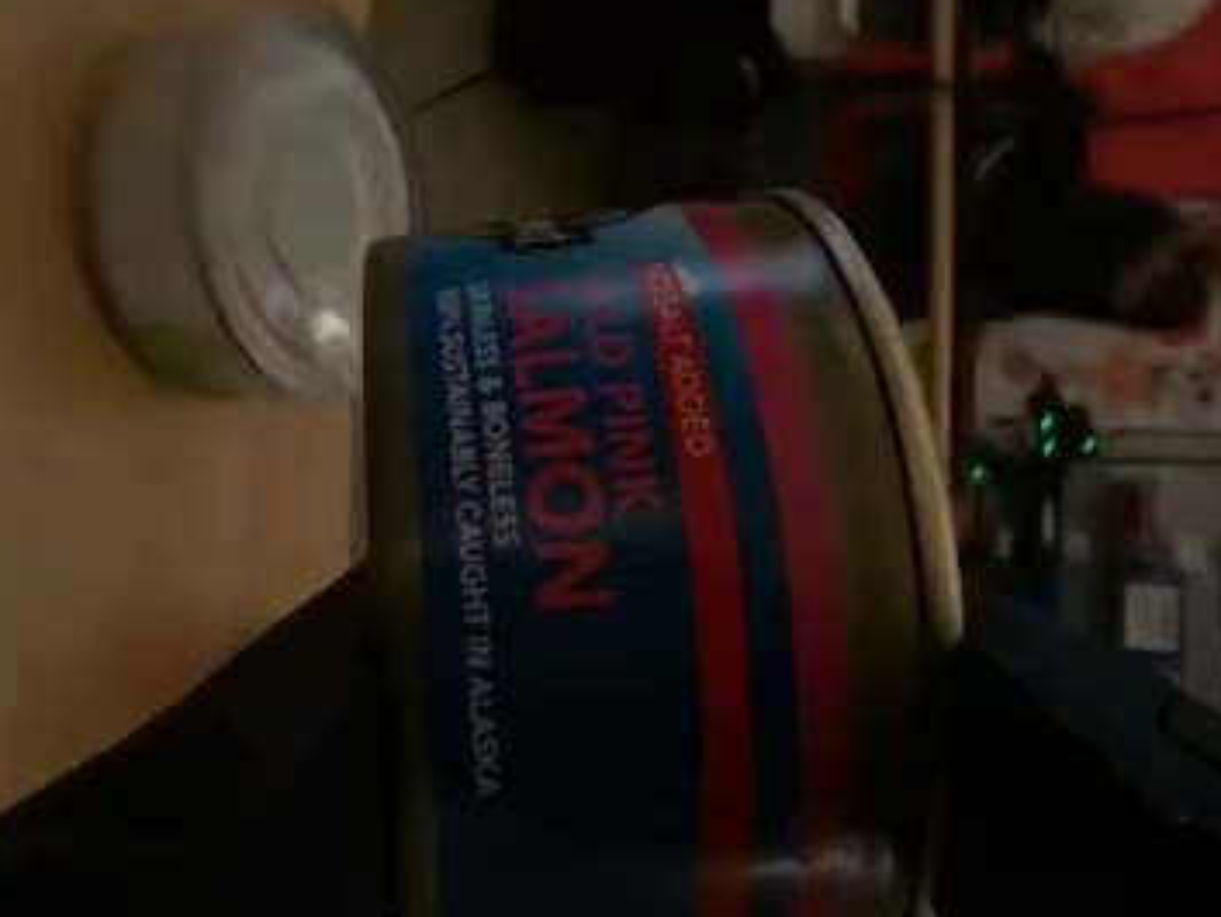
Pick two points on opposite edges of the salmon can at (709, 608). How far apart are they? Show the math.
Actual size ≈ 4.4 cm
Edge pixels: (380, 632), (960, 590)
Size in the image = √((960 - 380)² + (632 - 590)²) = 582 px
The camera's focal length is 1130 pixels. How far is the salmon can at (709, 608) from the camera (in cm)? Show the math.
Depth = focal length · actual size / size in the image = 1130 · 4.4 / 582 = 8.5 cm
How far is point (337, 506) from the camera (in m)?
0.305
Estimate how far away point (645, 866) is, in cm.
8.5
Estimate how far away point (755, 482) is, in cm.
8.5
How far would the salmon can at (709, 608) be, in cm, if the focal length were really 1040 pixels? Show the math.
Depth = focal length · actual size / size in the image = 1040 · 4.4 / 582 = 7.9 cm
